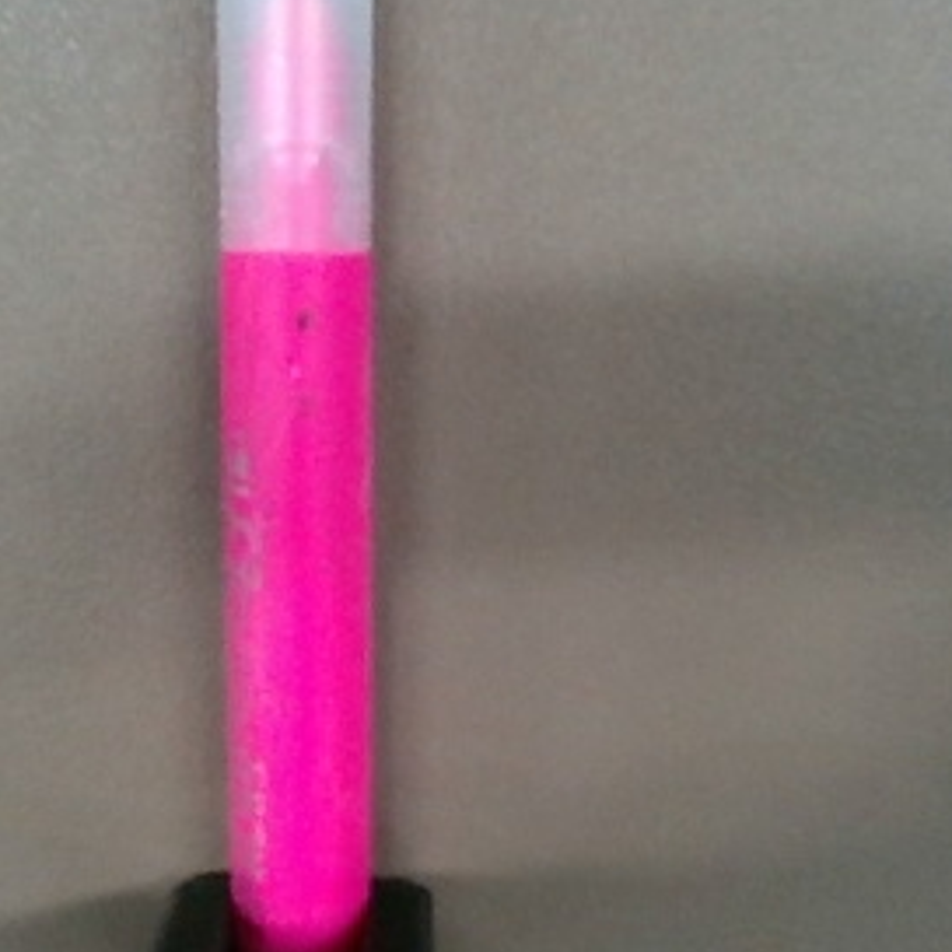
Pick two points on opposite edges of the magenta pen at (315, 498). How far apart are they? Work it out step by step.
Physical span ≈ 1.5 cm
Edge pixels: (222, 498), (369, 498)
Span in pixels = 369 - 222 = 147 px
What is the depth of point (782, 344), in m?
0.15
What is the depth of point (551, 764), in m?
0.15
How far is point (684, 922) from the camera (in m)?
0.16
